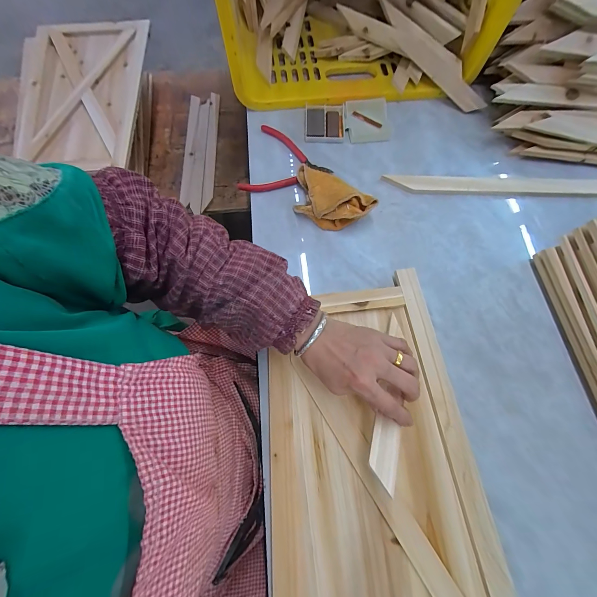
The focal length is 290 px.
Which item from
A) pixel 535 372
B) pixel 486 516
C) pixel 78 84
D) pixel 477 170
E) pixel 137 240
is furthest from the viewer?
pixel 78 84

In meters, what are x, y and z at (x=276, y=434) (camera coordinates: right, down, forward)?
(-0.026, 0.160, 0.338)

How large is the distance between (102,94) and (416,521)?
954 mm

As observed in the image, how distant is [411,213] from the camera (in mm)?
456

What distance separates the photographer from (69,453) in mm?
148

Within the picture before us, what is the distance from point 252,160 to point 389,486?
50.6cm

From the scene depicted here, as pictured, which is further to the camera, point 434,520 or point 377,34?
point 377,34

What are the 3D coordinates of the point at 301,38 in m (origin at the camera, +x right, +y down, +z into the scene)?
(0.006, -0.511, 0.565)

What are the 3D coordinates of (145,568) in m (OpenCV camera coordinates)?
(-0.085, 0.149, 0.159)

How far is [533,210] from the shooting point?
463 millimetres

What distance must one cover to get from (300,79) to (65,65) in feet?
1.86

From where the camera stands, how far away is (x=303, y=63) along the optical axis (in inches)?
20.95

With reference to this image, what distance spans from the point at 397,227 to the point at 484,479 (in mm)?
349

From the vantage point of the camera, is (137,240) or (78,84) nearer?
(137,240)

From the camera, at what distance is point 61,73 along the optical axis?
0.65 meters

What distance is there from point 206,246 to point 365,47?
0.52m

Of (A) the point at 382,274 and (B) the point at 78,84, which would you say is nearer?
(A) the point at 382,274

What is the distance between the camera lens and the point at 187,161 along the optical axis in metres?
0.79

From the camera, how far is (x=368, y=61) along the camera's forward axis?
532mm

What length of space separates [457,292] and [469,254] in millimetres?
70

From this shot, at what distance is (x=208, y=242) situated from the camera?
0.28m

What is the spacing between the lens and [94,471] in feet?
0.51

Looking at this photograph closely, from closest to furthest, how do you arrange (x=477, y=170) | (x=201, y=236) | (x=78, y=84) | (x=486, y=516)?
1. (x=201, y=236)
2. (x=486, y=516)
3. (x=477, y=170)
4. (x=78, y=84)
